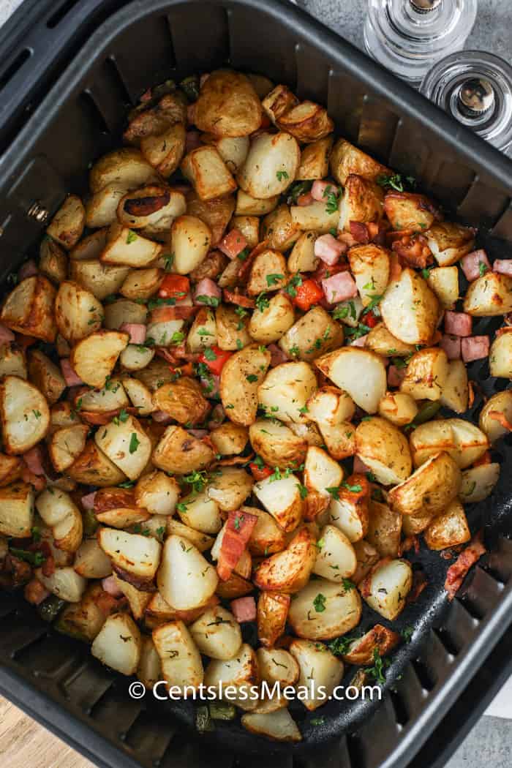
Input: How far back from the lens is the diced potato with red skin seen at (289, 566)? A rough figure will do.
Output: 56 cm
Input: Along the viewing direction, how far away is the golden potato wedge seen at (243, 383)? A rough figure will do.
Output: 57 cm
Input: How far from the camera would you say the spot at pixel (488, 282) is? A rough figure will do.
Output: 56 cm
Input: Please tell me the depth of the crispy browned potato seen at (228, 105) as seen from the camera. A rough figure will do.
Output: 56 cm
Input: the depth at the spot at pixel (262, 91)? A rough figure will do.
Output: 57 cm
